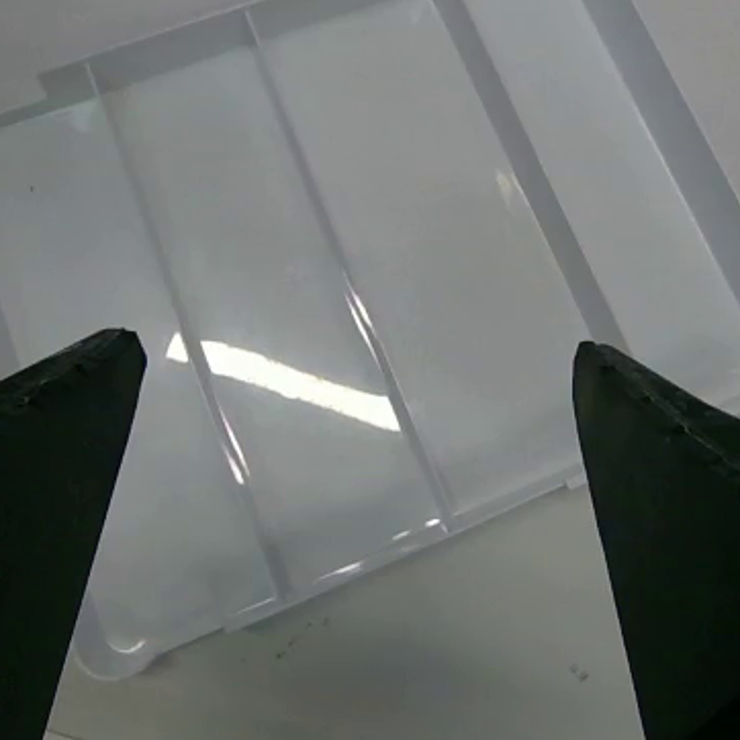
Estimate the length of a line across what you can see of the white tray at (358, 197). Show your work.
Real span ≈ 27.1 cm
Opposite edges: (237, 12), (459, 530)
Span in pixels = √((459 - 237)² + (530 - 12)²) = 564 px
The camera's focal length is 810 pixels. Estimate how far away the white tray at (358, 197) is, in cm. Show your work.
Depth = focal length · real span / span in pixels = 810 · 27.1 / 564 = 38.9 cm
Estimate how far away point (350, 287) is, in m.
0.39
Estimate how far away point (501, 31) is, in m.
0.43
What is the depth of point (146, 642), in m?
0.35
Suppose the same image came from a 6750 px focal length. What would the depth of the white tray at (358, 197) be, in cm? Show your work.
Depth = focal length · real span / span in pixels = 6750 · 27.1 / 564 = 324.3 cm
